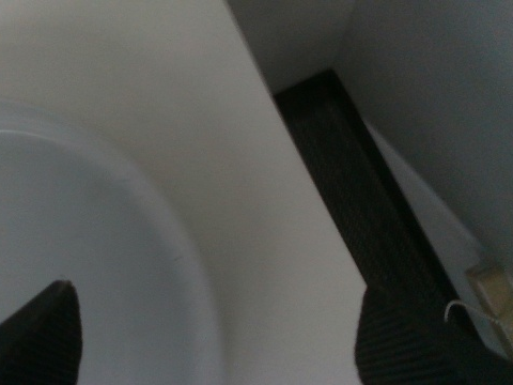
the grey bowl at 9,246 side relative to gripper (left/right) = left
